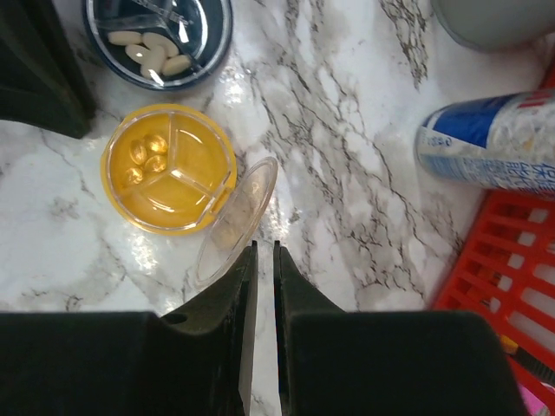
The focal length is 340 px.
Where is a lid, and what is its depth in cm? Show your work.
Location: (238, 220)
Edge pixels: (199, 286), (274, 158)
Size in the image = √((274 − 199)² + (286 − 158)²) = 148 px
True size ≈ 9.7 cm
Distance from the camera = focal length × true size ÷ size in the image = 340 × 9.7 ÷ 148 = 22.3 cm
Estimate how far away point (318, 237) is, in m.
0.233
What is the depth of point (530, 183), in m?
0.153
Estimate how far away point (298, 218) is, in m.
0.228
